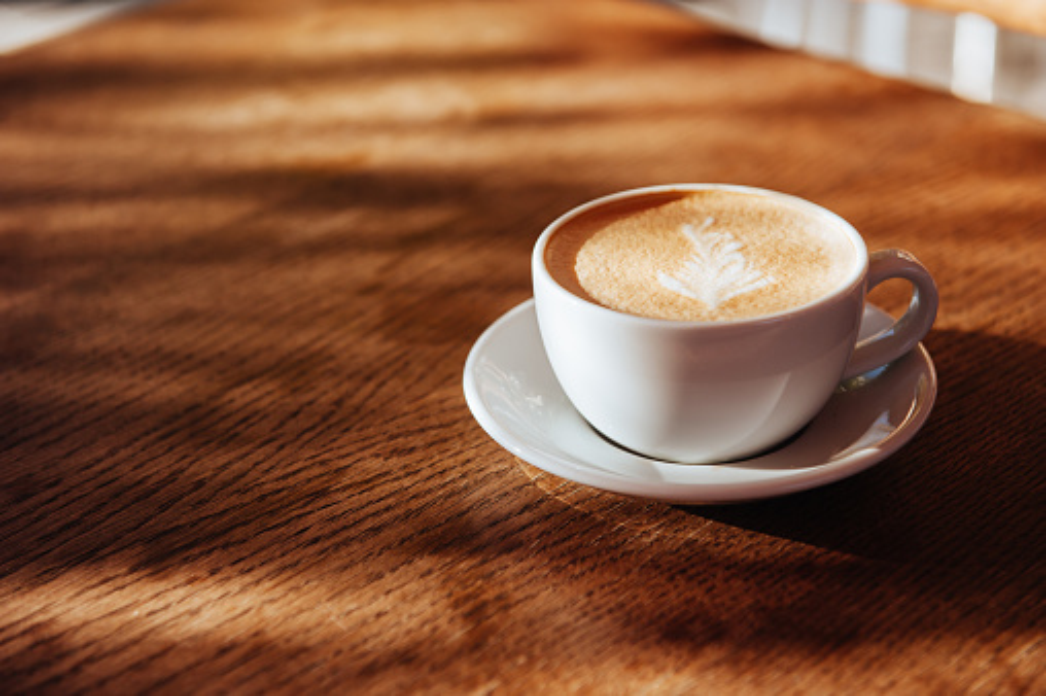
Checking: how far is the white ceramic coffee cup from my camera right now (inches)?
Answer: 18.9 inches
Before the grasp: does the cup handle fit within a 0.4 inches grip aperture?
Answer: no
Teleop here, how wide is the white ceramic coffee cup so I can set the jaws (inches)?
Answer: 4.6 inches
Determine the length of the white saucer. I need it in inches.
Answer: 5.6 inches
